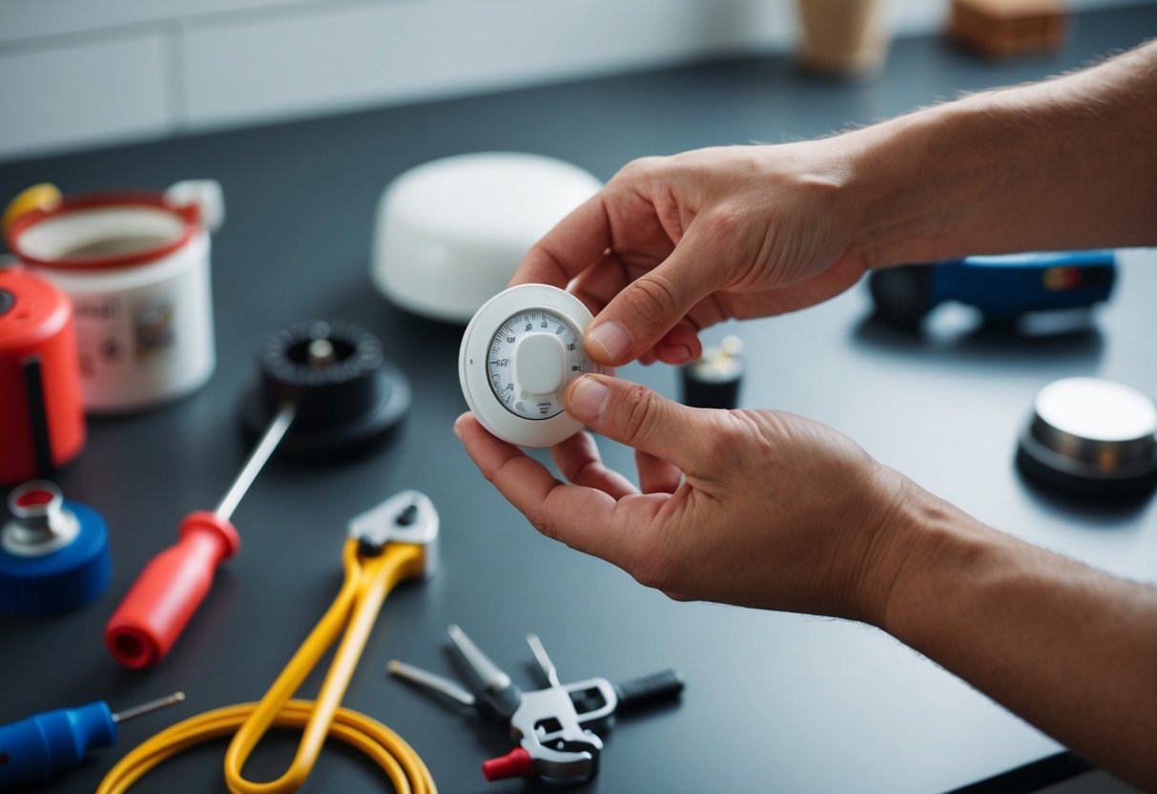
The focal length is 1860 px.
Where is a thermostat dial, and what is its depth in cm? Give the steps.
Position in the image: (526, 364)
Opposite edges: (515, 444), (536, 283)
Size in pixels = √((536 - 515)² + (444 - 283)²) = 162 px
Actual size ≈ 6.2 cm
Depth = focal length × actual size / size in pixels = 1860 × 6.2 / 162 = 71.2 cm
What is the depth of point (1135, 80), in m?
0.802
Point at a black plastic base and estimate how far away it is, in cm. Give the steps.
Position in the image: (341, 430)
Opposite edges: (245, 436), (408, 407)
Size in pixels = √((408 - 245)² + (436 - 407)²) = 166 px
Actual size ≈ 7.5 cm
Depth = focal length × actual size / size in pixels = 1860 × 7.5 / 166 = 84.0 cm
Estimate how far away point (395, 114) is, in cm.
117.2
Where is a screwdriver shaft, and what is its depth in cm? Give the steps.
Position in the image: (257, 460)
Opposite edges: (218, 517), (293, 403)
Size in pixels = √((293 - 218)² + (517 - 403)²) = 136 px
Actual size ≈ 6.0 cm
Depth = focal length × actual size / size in pixels = 1860 × 6.0 / 136 = 82.1 cm
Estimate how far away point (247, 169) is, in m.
1.087
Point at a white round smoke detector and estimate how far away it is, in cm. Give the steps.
Position in the image: (467, 226)
Opposite edges: (375, 282), (574, 166)
Size in pixels = √((574 - 375)² + (282 - 166)²) = 230 px
Actual size ≈ 11.5 cm
Depth = focal length × actual size / size in pixels = 1860 × 11.5 / 230 = 93.0 cm
